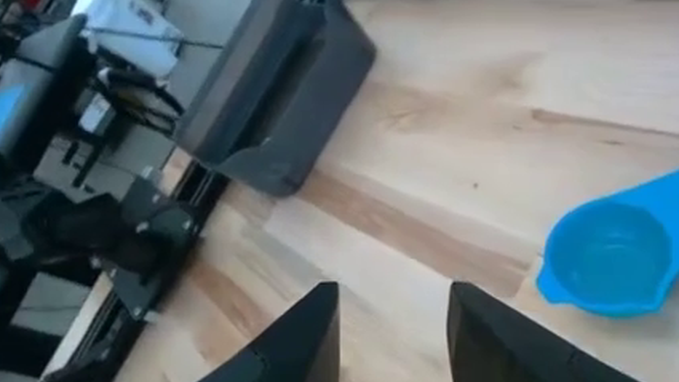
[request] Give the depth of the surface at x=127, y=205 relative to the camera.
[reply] 61 cm
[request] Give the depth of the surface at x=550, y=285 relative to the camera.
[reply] 26 cm
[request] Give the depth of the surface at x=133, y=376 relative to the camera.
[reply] 55 cm
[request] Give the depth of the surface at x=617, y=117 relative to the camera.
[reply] 31 cm
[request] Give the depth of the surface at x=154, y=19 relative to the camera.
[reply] 317 cm
